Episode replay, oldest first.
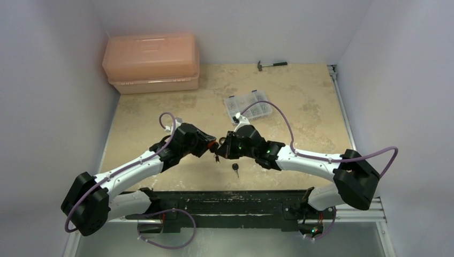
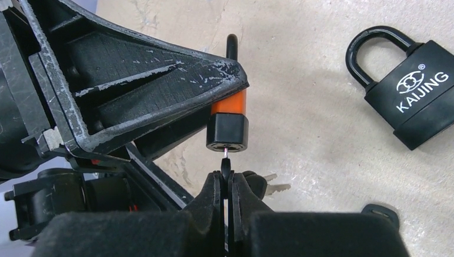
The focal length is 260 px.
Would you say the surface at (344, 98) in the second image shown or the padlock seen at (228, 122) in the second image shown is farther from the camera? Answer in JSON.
{"value": "surface at (344, 98) in the second image shown"}

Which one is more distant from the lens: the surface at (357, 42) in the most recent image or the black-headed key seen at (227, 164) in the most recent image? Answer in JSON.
{"value": "surface at (357, 42) in the most recent image"}

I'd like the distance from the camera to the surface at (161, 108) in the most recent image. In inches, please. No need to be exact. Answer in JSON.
{"value_in": 5}

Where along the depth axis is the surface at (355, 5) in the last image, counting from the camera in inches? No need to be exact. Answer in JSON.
{"value_in": 8}

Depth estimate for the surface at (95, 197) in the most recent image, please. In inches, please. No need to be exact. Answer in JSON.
{"value_in": 14}

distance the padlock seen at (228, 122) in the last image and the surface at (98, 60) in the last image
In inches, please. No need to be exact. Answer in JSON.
{"value_in": 3}

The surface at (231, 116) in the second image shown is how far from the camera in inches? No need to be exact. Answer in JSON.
{"value_in": 5}

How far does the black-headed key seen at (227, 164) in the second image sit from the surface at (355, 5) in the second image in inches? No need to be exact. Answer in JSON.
{"value_in": 7}

